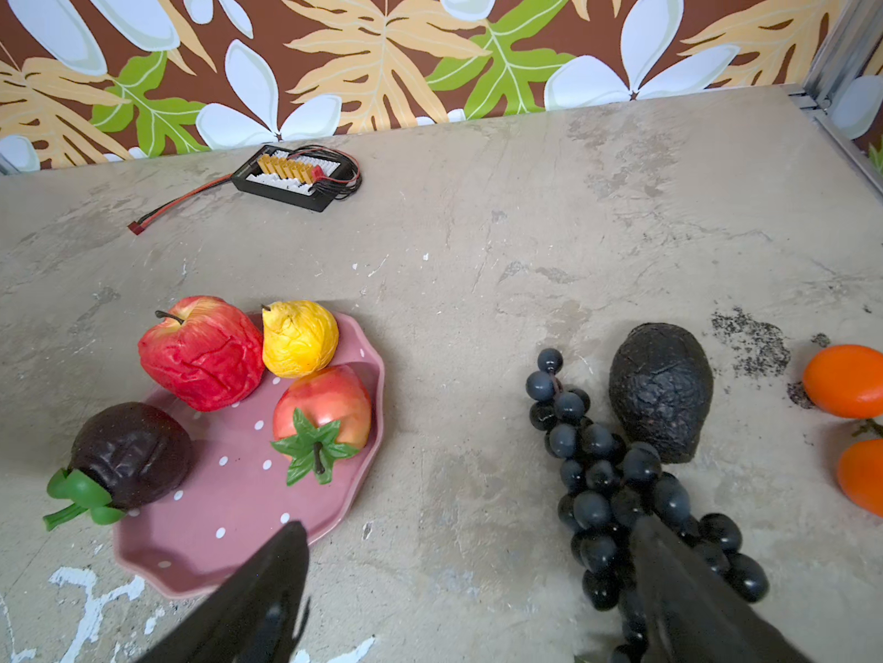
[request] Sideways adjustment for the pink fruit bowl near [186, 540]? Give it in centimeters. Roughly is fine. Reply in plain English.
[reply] Around 18 cm left.
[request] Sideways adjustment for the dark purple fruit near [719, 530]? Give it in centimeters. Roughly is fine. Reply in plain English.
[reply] Around 12 cm right.
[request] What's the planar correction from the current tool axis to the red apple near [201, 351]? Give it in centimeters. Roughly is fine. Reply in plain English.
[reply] Shift 18 cm left and 3 cm down.
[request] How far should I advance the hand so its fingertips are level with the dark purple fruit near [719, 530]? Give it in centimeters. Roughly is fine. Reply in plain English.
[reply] Something like 6 cm.
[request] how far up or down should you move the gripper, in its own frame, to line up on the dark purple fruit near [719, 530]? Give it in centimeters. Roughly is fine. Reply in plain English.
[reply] Shift 7 cm down.
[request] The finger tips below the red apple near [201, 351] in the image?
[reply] Yes.
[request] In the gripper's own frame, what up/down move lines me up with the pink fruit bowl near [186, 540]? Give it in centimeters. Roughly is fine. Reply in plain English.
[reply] Move 13 cm down.
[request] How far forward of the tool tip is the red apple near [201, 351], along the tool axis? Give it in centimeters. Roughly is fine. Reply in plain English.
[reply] 15 cm forward.
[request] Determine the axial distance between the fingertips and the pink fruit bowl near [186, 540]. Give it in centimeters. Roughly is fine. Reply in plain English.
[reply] 10 cm or so.
